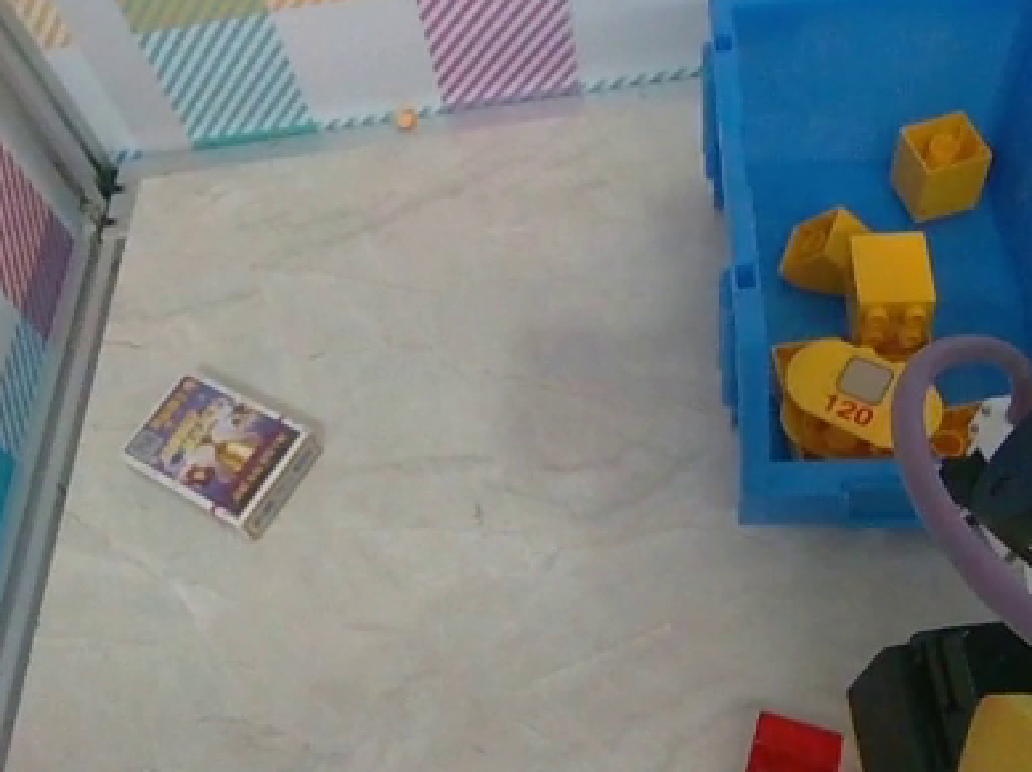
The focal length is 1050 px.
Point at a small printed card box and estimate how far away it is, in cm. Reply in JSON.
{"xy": [224, 452], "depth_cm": 52.5}
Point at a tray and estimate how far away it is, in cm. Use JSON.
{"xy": [749, 256], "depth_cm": 41.1}
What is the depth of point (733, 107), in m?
0.46
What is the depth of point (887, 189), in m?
0.55
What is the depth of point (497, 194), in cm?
60.9
